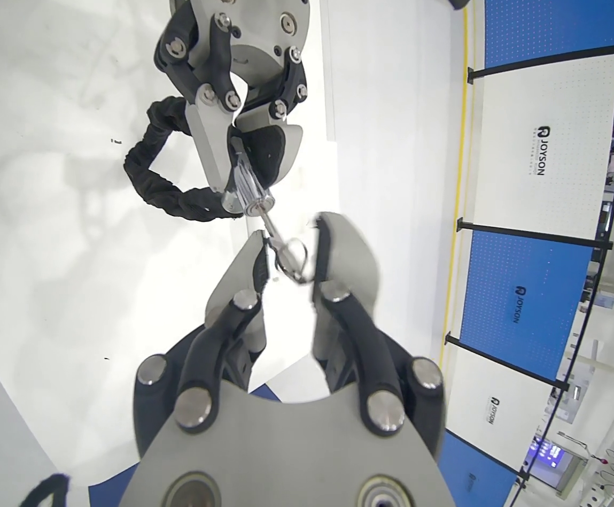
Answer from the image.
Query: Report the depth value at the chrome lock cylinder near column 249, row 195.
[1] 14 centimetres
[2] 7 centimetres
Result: 1
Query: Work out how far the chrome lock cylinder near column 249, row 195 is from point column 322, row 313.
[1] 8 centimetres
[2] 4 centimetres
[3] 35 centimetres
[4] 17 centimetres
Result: 1
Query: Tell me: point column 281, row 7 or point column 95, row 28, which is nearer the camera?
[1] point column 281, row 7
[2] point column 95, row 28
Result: 1
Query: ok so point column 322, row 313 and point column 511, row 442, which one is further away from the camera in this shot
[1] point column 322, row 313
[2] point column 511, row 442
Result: 2
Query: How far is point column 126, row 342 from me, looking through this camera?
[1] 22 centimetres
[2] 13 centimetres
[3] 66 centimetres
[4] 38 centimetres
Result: 4
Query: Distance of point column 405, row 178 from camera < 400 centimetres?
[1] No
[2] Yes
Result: 2
